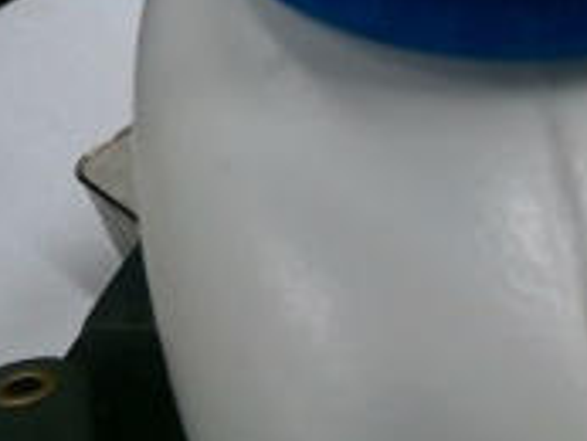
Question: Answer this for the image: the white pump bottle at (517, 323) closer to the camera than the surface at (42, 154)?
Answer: Yep

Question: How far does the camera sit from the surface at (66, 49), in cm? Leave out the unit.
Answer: 52.5

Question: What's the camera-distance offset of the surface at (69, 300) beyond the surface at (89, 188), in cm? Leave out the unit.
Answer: 5.2

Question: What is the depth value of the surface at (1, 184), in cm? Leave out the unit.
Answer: 44.7

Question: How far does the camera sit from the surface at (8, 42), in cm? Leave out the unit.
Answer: 53.5

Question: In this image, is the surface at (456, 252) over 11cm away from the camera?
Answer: Nope

